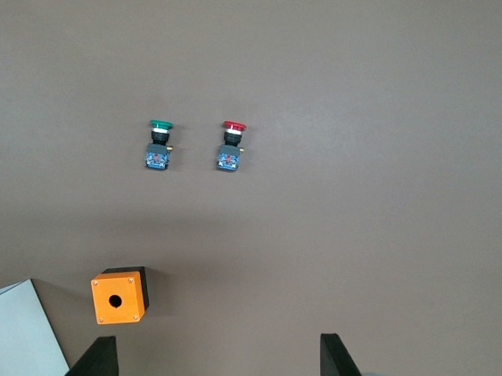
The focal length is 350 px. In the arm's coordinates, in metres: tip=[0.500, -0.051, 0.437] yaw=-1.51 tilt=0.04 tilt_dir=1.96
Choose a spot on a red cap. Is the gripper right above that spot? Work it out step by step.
Red cap: at (233, 125)
Going straight down, the gripper lands at: (242, 216)
Gap right in the picture: about -0.013 m
Gap up in the picture: about 0.153 m
Picture right, in the arm's axes = (cos(yaw), sin(yaw)) = (cos(-1.51), sin(-1.51)) = (0.061, -0.998)
Picture up, in the arm's axes = (-sin(yaw), cos(yaw)) = (0.998, 0.061)
Move = gap right * picture right + gap up * picture up = -0.013 * (0.061, -0.998) + 0.153 * (0.998, 0.061) = (0.152, 0.022) m
Target = tip + move = (0.500, -0.051) + (0.152, 0.022) = (0.652, -0.029) m
Distance to move = sqrt(0.152^2 + 0.022^2) = 0.154 m
Lined up (within 0.02 m)? 0.154 >= 0.02, so no
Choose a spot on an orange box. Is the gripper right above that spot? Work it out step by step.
Orange box: at (119, 290)
Going straight down, the gripper lands at: (242, 216)
Gap right in the picture: about -0.202 m
Gap up in the picture: about -0.111 m
Picture right, in the arm's axes = (cos(yaw), sin(yaw)) = (cos(-1.51), sin(-1.51)) = (0.061, -0.998)
Picture up, in the arm's axes = (-sin(yaw), cos(yaw)) = (0.998, 0.061)
Move = gap right * picture right + gap up * picture up = -0.202 * (0.061, -0.998) + (-0.111) * (0.998, 0.061) = (-0.123, 0.195) m
Target = tip + move = (0.500, -0.051) + (-0.123, 0.195) = (0.377, 0.144) m
Distance to move = sqrt((-0.123)^2 + 0.195^2) = 0.231 m
Lined up (within 0.02 m)? 0.231 >= 0.02, so no
